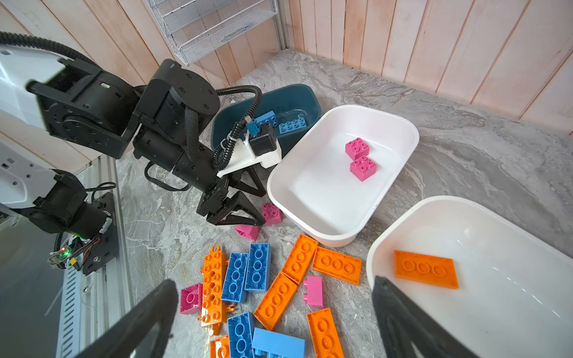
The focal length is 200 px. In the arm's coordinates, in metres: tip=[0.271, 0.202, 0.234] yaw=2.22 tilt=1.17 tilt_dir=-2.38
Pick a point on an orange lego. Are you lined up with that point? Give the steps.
Orange lego: at (432, 270)
Spot straight below the gripper: (313, 326)
Gap right in the picture: about 0.155 m
Gap up in the picture: about 0.049 m
Picture right, in the arm's axes = (cos(yaw), sin(yaw)) = (cos(2.22), sin(2.22)) = (-0.605, 0.797)
Picture up, in the arm's axes = (-sin(yaw), cos(yaw)) = (-0.797, -0.605)
Move = gap right * picture right + gap up * picture up = 0.155 * (-0.605, 0.797) + 0.049 * (-0.797, -0.605) = (-0.133, 0.094) m
Goal = tip + move = (0.271, 0.202) + (-0.133, 0.094) = (0.138, 0.296) m
Distance to move = sqrt((-0.133)^2 + 0.094^2) = 0.163 m
Lined up (within 0.02 m)? 0.163 >= 0.02, so no
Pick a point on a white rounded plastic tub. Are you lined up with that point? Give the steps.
White rounded plastic tub: at (319, 194)
Spot straight below the gripper: (313, 326)
Gap right in the picture: about 0.035 m
Gap up in the picture: about 0.185 m
Picture right, in the arm's axes = (cos(yaw), sin(yaw)) = (cos(2.22), sin(2.22)) = (-0.605, 0.797)
Picture up, in the arm's axes = (-sin(yaw), cos(yaw)) = (-0.797, -0.605)
Move = gap right * picture right + gap up * picture up = 0.035 * (-0.605, 0.797) + 0.185 * (-0.797, -0.605) = (-0.169, -0.084) m
Goal = tip + move = (0.271, 0.202) + (-0.169, -0.084) = (0.102, 0.118) m
Distance to move = sqrt((-0.169)^2 + (-0.084)^2) = 0.189 m
Lined up (within 0.02 m)? 0.189 >= 0.02, so no
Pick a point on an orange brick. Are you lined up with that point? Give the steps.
Orange brick: at (321, 322)
Spot straight below the gripper: (313, 326)
Gap right in the picture: about 0.010 m
Gap up in the picture: about 0.004 m
Picture right, in the arm's axes = (cos(yaw), sin(yaw)) = (cos(2.22), sin(2.22)) = (-0.605, 0.797)
Picture up, in the arm's axes = (-sin(yaw), cos(yaw)) = (-0.797, -0.605)
Move = gap right * picture right + gap up * picture up = 0.010 * (-0.605, 0.797) + 0.004 * (-0.797, -0.605) = (-0.009, 0.006) m
Goal = tip + move = (0.271, 0.202) + (-0.009, 0.006) = (0.262, 0.208) m
Distance to move = sqrt((-0.009)^2 + 0.006^2) = 0.011 m
Lined up (within 0.02 m)? 0.011 < 0.02, so yes
